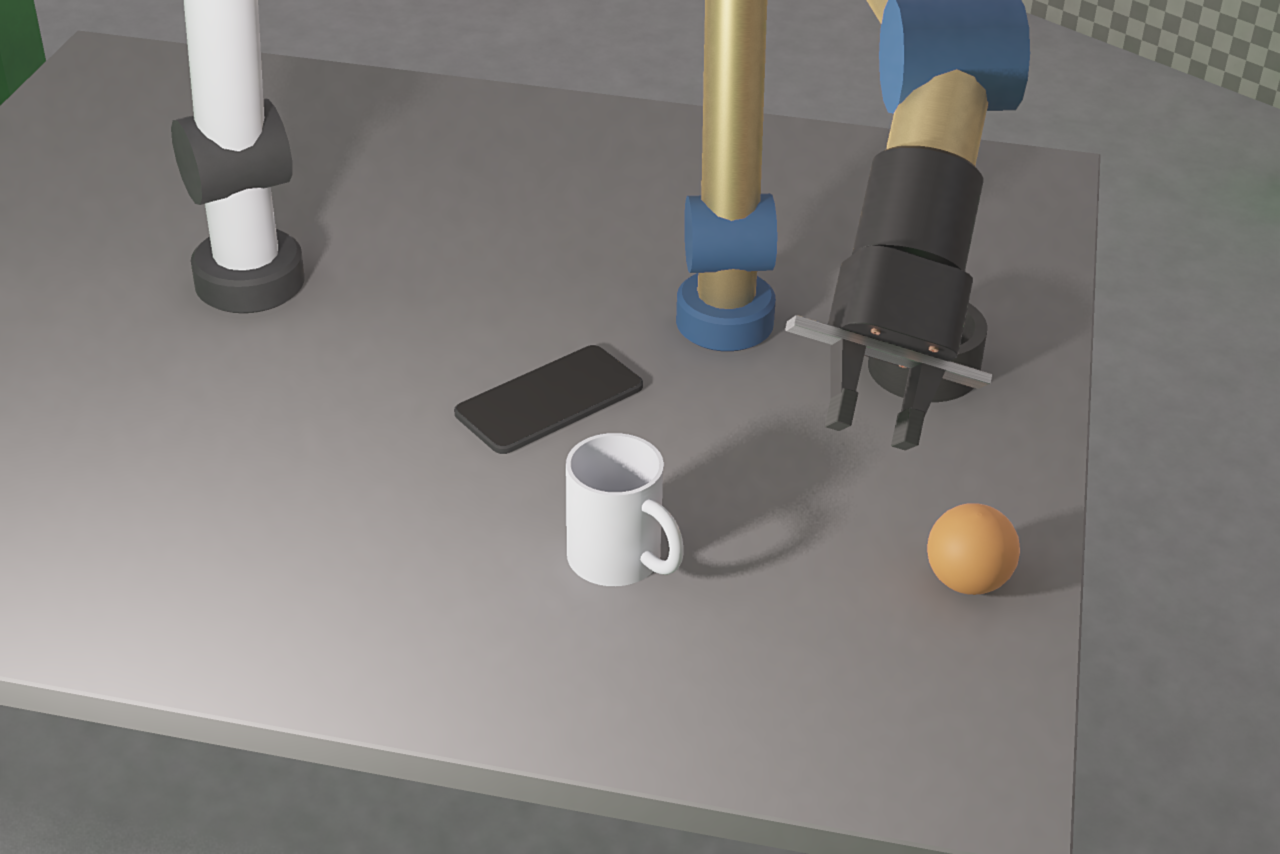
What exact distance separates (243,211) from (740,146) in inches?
17.02

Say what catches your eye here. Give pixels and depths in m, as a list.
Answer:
- phone (547, 399): 1.510 m
- ball (973, 549): 1.305 m

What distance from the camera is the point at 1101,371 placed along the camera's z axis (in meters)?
3.125

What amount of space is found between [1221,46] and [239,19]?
116.34 inches

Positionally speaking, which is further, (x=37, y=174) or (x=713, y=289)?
(x=37, y=174)

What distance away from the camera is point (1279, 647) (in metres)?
2.613

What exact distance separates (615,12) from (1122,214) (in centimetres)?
129.7

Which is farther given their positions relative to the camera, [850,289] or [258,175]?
[258,175]

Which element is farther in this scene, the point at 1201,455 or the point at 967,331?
the point at 1201,455

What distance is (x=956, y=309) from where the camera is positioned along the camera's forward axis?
3.233 ft

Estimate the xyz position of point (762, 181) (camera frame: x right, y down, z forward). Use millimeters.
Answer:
(121, -243, 1805)

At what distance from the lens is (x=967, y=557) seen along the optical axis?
1306mm

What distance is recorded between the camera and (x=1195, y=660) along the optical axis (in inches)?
101.95

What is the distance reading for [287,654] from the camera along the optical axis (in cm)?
128.8

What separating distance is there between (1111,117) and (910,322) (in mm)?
3030

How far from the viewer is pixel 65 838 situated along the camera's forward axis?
230.9 centimetres

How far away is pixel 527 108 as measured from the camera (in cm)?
191.2

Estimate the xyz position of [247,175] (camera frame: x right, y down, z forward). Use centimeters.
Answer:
(-33.1, -21.2, 154.1)
